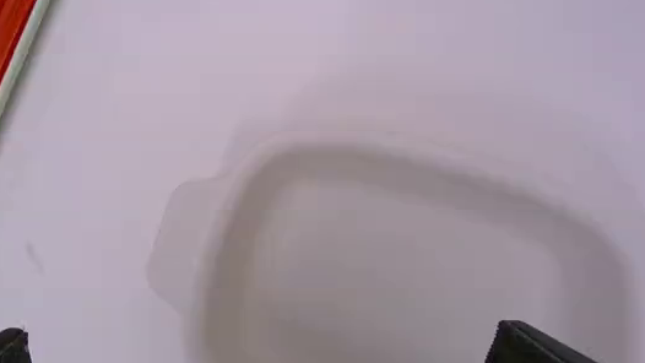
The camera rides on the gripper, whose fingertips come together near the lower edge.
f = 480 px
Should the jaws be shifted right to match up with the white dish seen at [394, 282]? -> yes
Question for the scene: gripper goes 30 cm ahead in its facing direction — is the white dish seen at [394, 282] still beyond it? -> no
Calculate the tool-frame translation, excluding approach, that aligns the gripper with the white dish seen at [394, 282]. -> right by 6.8 cm, down by 8.6 cm
